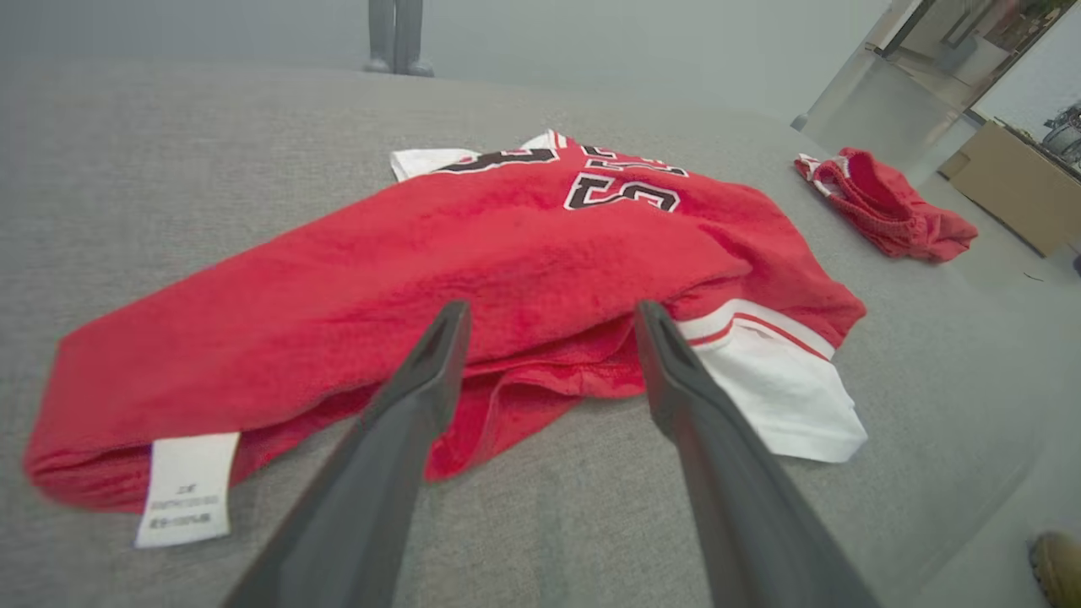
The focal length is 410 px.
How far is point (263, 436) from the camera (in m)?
0.147
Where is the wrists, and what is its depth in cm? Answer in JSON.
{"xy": [882, 203], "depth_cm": 39.0}
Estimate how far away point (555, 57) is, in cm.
71.4
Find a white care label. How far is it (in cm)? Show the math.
Position in the image: (187, 485)
Opposite edges: (181, 544), (193, 436)
Span in pixels = sqrt((193 - 181)^2 + (544 - 436)^2) = 109 px
Physical span: about 3.2 cm
Distance from the camera = focal length * physical span / span in pixels = 410 * 3.2 / 109 = 12.0 cm
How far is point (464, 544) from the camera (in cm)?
15.9
